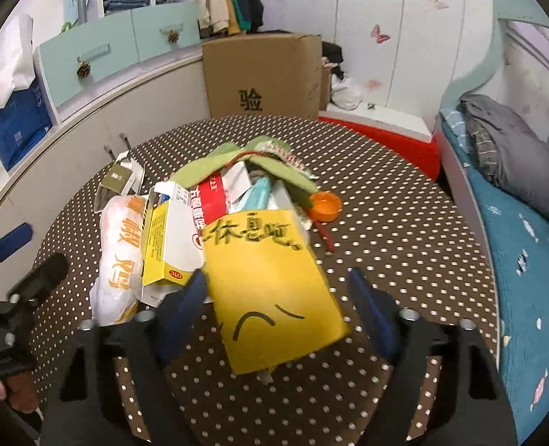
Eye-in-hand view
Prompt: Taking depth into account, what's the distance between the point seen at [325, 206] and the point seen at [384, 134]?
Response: I get 110.4 centimetres.

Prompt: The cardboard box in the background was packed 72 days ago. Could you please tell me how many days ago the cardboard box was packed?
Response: 72 days ago

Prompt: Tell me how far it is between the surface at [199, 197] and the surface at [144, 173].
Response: approx 15.0 centimetres

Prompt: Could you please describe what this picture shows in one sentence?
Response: A yellow package is held by a dark gripper above a pile of assorted items on a dark, polka-dotted surface, with a cardboard box and pale furniture in the background.

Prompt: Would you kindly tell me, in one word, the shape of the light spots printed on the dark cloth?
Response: Round

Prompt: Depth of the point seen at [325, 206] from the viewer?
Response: I'd say 20.0 centimetres.

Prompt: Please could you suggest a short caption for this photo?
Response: A gripper at work over a cluttered, spotted tabletop.

